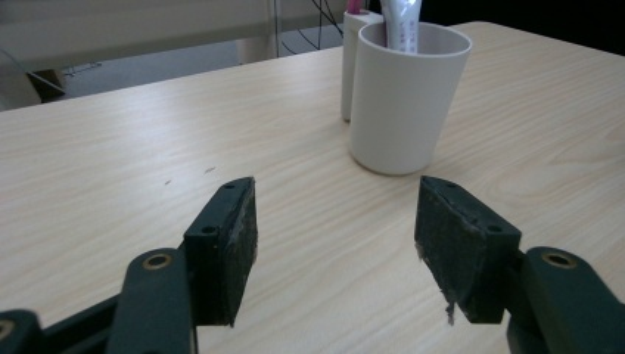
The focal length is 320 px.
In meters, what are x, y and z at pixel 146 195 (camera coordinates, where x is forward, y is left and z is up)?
(0.223, 0.116, -0.012)

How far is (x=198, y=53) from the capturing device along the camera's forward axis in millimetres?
2322

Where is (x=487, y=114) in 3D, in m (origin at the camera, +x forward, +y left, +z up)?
(0.339, -0.187, 0.068)

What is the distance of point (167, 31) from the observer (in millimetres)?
1404

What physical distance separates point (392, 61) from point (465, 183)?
11.5 cm

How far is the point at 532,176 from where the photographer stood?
0.847 ft

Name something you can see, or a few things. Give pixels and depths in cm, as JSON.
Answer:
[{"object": "cup", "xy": [406, 95], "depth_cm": 20.5}]

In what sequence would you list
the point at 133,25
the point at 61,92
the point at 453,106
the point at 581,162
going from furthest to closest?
the point at 61,92 → the point at 133,25 → the point at 453,106 → the point at 581,162

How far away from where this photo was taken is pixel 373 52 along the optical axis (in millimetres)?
200

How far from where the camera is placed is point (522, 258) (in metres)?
0.068

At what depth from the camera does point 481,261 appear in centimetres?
7.1

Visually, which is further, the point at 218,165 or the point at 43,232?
the point at 218,165

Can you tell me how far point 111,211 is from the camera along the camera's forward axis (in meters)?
0.209

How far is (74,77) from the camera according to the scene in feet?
6.425

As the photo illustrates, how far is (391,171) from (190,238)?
0.653 ft

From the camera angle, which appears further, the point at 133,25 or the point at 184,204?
the point at 133,25

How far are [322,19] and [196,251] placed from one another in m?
1.864
